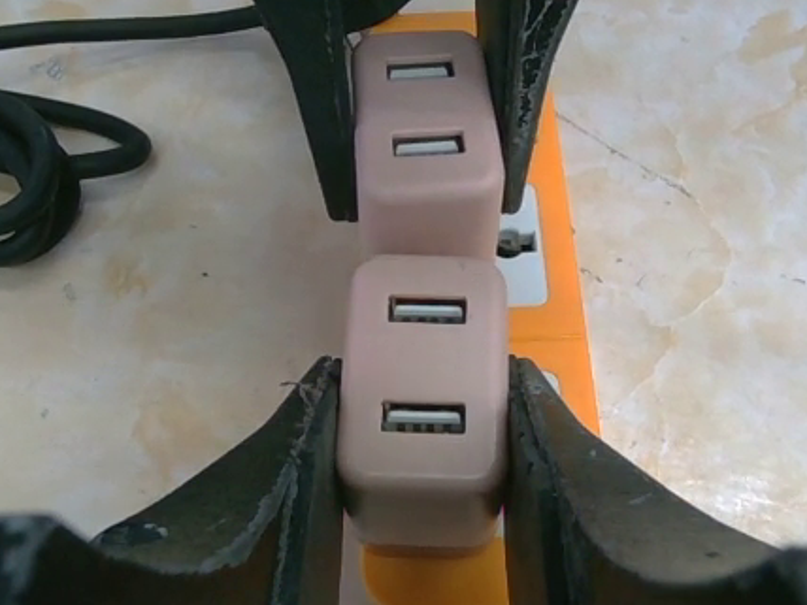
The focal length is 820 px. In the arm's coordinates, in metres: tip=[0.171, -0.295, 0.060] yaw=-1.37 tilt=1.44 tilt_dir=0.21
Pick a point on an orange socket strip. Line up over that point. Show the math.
Orange socket strip: at (436, 594)
Going straight down, the gripper lands at: (424, 379)
Offset right in the image ≈ 0.001 m
Offset up in the image ≈ -0.035 m
Image right, in the arm's axes = (cos(yaw), sin(yaw)) = (cos(-1.37), sin(-1.37)) = (0.199, -0.980)
Image up, in the arm's axes = (-sin(yaw), cos(yaw)) = (0.980, 0.199)
Move = offset right × image right + offset up × image up = 0.001 × (0.199, -0.980) + (-0.035) × (0.980, 0.199) = (-0.034, -0.008) m
New position = tip + move = (0.171, -0.295) + (-0.034, -0.008) = (0.137, -0.303) m
Distance to move = √((-0.034)² + (-0.008)²) = 0.035 m
Already lined up (within 0.02 m)? 0.035 ≥ 0.02, so no
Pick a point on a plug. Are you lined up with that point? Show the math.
Plug: at (425, 376)
Going straight down, the gripper lands at: (424, 379)
Offset right in the image ≈ 0.002 m
Offset up in the image ≈ -0.011 m
Image right, in the arm's axes = (cos(yaw), sin(yaw)) = (cos(-1.37), sin(-1.37)) = (0.199, -0.980)
Image up, in the arm's axes = (-sin(yaw), cos(yaw)) = (0.980, 0.199)
Move = offset right × image right + offset up × image up = 0.002 × (0.199, -0.980) + (-0.011) × (0.980, 0.199) = (-0.010, -0.004) m
New position = tip + move = (0.171, -0.295) + (-0.010, -0.004) = (0.161, -0.299) m
Distance to move = √((-0.010)² + (-0.004)²) = 0.011 m
Lined up (within 0.02 m)? 0.011 < 0.02, so yes
